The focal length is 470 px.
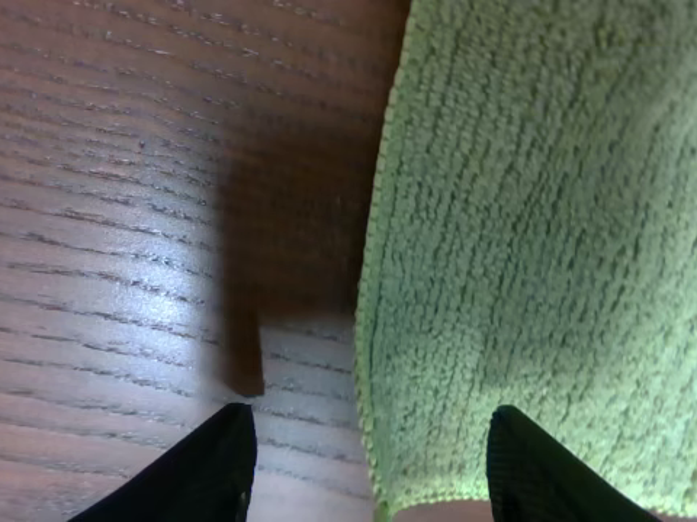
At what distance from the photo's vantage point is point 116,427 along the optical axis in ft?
0.34

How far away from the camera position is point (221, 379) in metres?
0.10

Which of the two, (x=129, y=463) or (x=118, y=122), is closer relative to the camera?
(x=118, y=122)

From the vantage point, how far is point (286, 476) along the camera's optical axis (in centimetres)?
11.3

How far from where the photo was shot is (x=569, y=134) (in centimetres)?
9.1

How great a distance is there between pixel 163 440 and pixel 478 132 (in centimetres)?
9.4

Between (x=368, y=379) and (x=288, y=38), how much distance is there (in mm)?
70

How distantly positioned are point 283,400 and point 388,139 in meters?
0.06

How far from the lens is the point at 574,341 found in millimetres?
106

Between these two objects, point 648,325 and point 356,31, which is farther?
point 648,325

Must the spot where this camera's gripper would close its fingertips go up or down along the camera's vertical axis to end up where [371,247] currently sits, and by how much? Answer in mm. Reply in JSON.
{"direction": "up", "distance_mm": 37}

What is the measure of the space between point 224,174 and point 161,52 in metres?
0.02

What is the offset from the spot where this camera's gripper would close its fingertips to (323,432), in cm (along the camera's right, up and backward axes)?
(-0.9, -0.6, -1.5)

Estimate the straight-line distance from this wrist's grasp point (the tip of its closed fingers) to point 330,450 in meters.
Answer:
0.02

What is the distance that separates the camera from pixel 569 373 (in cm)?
10.8

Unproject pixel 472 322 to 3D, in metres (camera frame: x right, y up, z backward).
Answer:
(0.027, -0.014, -0.102)

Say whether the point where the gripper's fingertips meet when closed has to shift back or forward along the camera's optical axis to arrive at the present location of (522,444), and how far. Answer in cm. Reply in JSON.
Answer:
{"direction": "back", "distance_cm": 2.1}

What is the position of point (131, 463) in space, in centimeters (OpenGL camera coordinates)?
(-4.9, -4.6, -10.8)

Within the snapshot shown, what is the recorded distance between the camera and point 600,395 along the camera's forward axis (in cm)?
11.0

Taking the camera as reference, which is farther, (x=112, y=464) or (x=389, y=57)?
(x=112, y=464)

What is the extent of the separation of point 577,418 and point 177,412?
0.09m

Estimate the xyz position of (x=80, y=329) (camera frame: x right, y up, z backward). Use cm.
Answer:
(-5.4, -1.4, -9.7)

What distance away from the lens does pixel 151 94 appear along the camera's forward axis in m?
0.09

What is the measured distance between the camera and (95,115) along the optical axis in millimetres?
85

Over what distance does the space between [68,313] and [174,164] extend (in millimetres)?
38
